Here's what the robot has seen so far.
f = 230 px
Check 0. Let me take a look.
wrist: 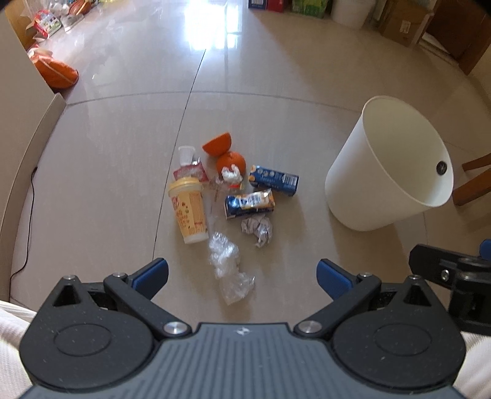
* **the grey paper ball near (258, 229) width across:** 6 centimetres
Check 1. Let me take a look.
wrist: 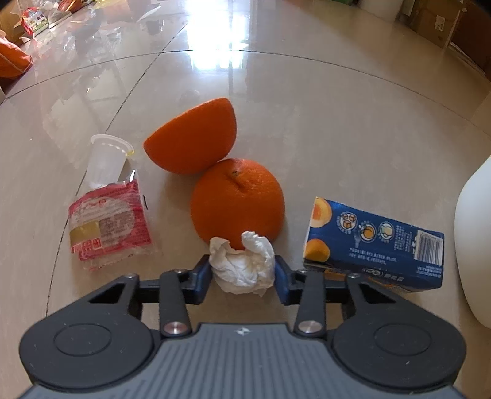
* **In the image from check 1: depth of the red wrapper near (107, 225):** 15 centimetres
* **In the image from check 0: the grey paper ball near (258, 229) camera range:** 51 centimetres
